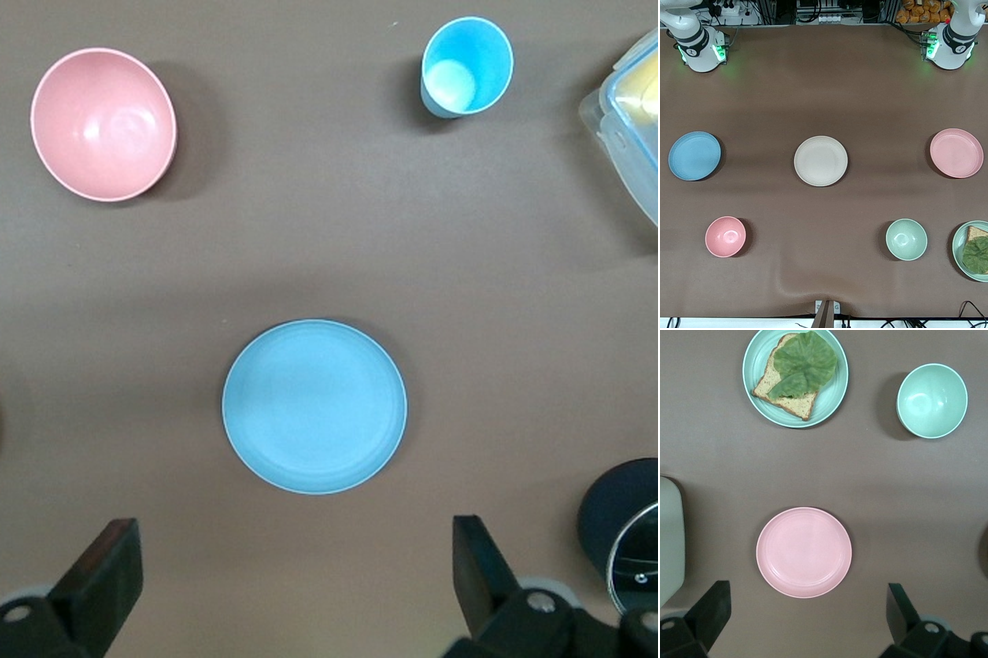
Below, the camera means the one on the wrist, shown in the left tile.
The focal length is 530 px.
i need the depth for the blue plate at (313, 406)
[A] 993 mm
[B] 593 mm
B

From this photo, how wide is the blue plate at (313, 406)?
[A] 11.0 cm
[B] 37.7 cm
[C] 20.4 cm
C

